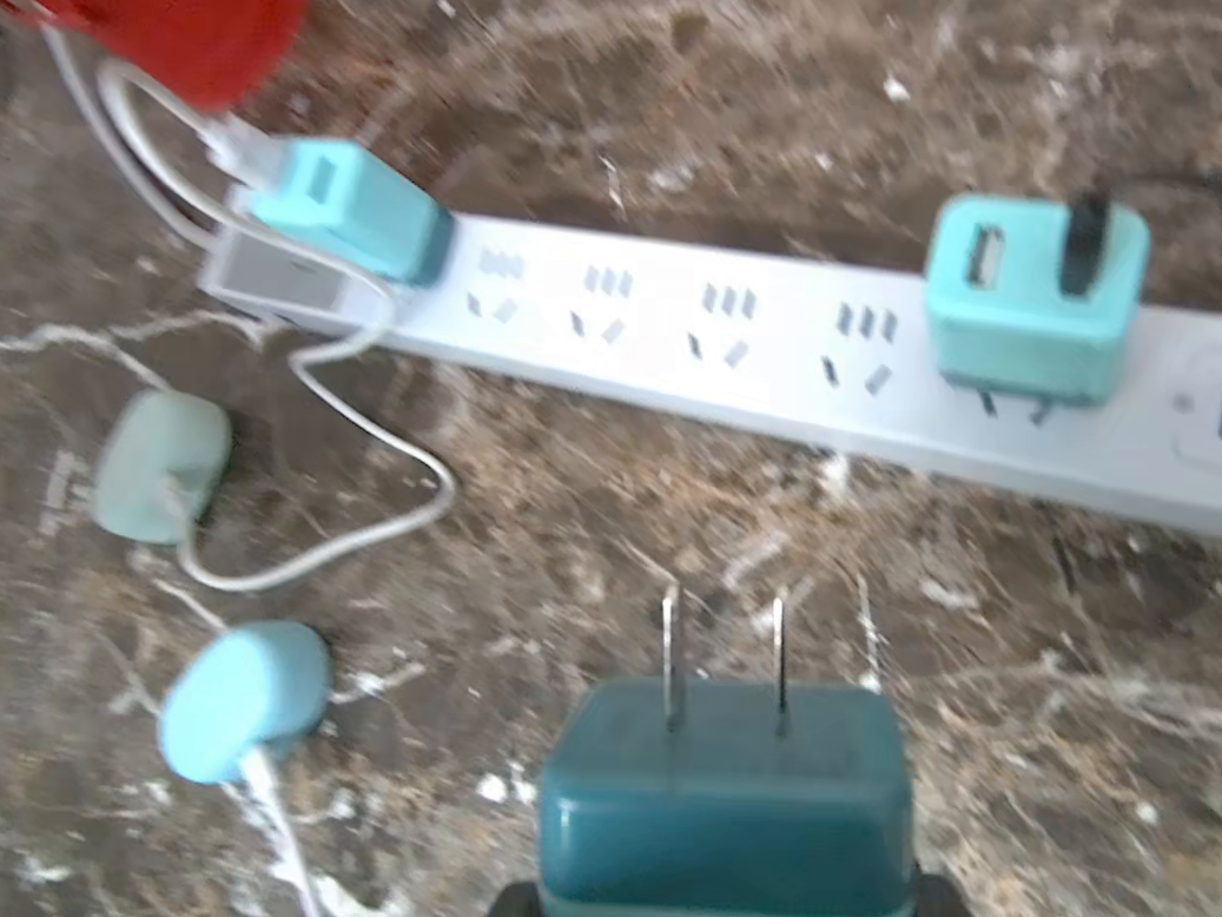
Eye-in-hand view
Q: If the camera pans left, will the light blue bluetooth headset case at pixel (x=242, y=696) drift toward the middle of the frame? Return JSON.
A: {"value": "yes"}
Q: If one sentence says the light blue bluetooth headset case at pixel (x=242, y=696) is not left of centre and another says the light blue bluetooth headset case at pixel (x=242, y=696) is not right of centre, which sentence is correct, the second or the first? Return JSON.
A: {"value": "the second"}
